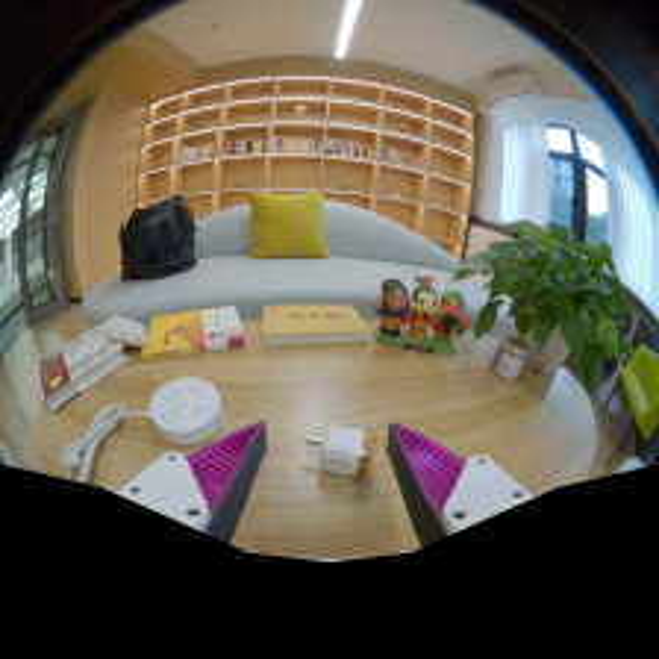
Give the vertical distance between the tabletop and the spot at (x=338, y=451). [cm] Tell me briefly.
Its height is 4.7 cm.

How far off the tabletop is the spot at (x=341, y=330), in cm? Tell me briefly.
It's 2.2 cm up.

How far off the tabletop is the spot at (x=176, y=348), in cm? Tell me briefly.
It's 1.7 cm up.

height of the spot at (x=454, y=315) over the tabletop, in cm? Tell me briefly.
It's 8.0 cm up.

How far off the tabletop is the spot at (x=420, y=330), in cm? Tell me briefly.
It's 2.9 cm up.

